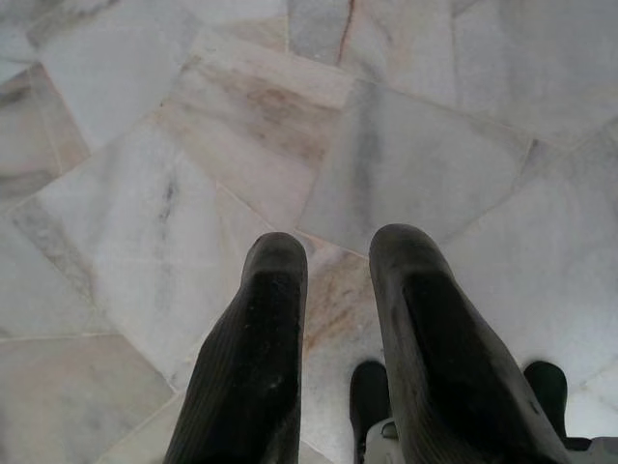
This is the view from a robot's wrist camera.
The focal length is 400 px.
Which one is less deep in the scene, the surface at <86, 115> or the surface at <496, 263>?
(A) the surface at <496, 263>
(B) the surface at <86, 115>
A
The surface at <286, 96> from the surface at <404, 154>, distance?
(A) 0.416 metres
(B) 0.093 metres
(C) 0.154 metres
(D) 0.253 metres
D
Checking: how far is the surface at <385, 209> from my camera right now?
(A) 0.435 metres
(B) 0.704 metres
B
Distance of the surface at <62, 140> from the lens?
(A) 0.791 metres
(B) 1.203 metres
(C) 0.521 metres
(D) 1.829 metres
A
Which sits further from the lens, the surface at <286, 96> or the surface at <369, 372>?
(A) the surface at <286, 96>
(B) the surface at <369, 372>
A
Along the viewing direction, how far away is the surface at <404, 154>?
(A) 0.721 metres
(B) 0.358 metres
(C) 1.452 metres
A
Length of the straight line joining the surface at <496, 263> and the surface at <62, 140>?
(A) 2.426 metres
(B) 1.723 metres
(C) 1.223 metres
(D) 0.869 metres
D
